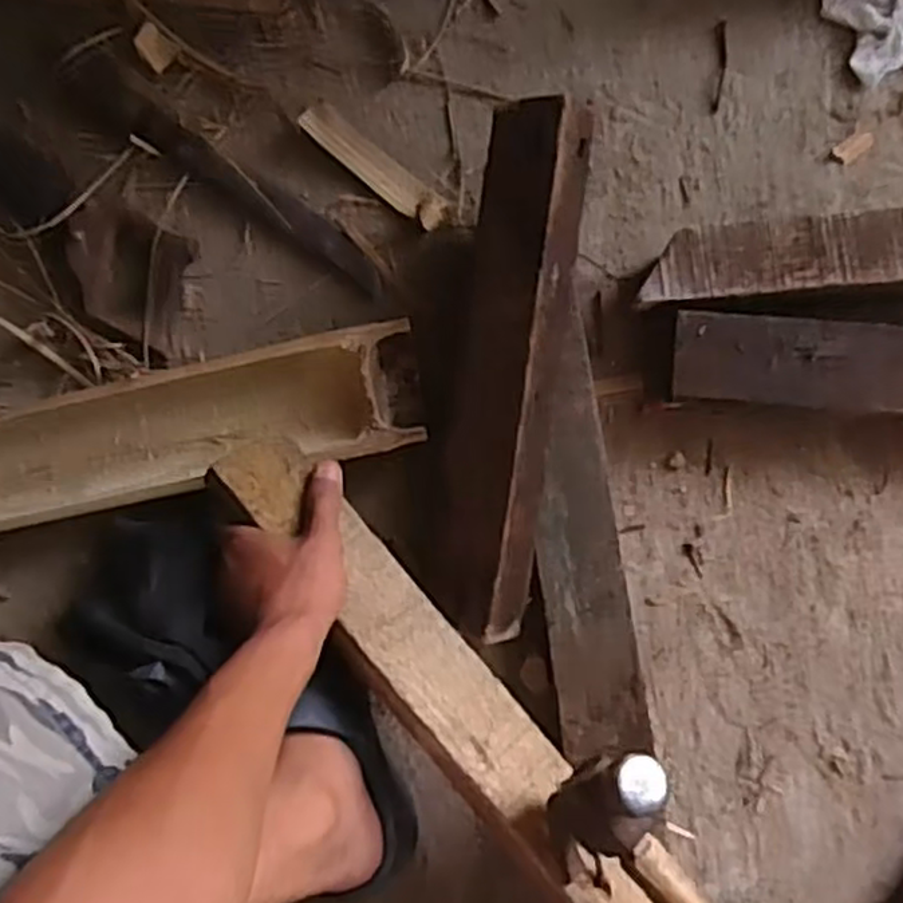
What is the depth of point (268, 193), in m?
0.72
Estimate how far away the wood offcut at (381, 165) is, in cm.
71.4
